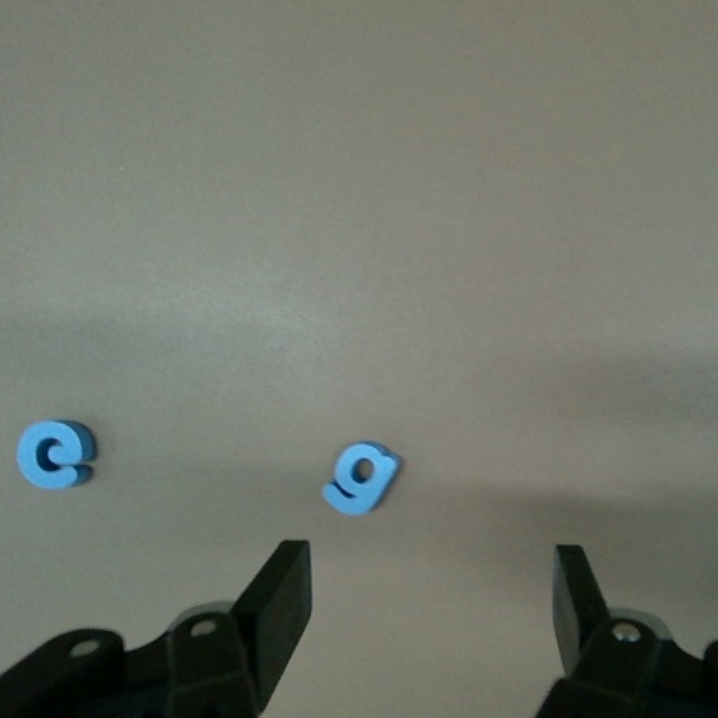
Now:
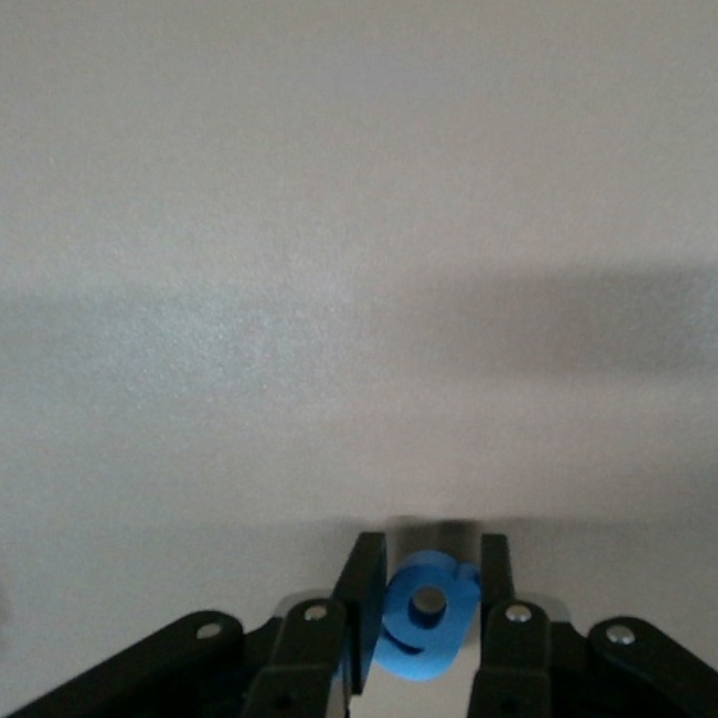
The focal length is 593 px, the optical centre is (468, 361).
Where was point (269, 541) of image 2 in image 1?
[284, 416]
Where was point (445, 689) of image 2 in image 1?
[385, 523]
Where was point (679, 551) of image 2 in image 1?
[540, 446]
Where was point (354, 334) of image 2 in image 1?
[352, 290]
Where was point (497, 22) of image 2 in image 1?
[458, 110]
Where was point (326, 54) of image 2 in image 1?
[354, 119]
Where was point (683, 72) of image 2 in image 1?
[567, 150]
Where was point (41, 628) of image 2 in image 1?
[133, 459]
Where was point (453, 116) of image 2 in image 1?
[426, 163]
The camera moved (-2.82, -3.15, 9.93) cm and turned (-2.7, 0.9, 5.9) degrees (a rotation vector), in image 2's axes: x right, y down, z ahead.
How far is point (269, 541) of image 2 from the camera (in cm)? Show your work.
Same point in image 1: (284, 416)
Lens distortion: small
Without the rotation = (284, 416) rotated by (2.7, -0.9, -5.9) degrees = (280, 407)
Shift in y = 407 - 541 = -134 px
Pixels from centre = 407 - 361 = 46 px
Depth = (focal length * move down - pixels from centre * move ahead) / shift = (593 * (-3.15) - 46 * 9.93) / (-134) = (-1867.95 - 456.78) / (-134) = -2324.73 / (-134) = 17.3 cm
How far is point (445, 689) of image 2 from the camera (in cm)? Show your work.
Same point in image 1: (385, 523)
Lens distortion: small
Without the rotation = (385, 523) rotated by (2.7, -0.9, -5.9) degrees = (392, 502)
Shift in y = 502 - 689 = -187 px
Pixels from centre = 502 - 361 = 141 px
Depth = (focal length * move down - pixels from centre * move ahead) / shift = (593 * (-3.15) - 141 * 9.93) / (-187) = (-1867.95 - 1400.13) / (-187) = -3268.08 / (-187) = 17.5 cm
